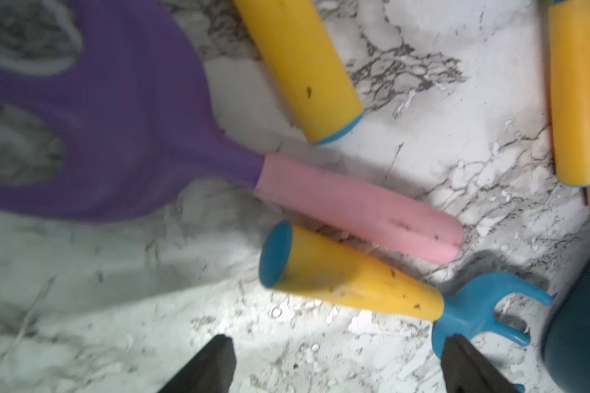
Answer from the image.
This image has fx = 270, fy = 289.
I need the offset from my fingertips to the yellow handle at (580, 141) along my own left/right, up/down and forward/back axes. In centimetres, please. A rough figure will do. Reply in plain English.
14 centimetres to the right, 4 centimetres up and 9 centimetres forward in the gripper frame.
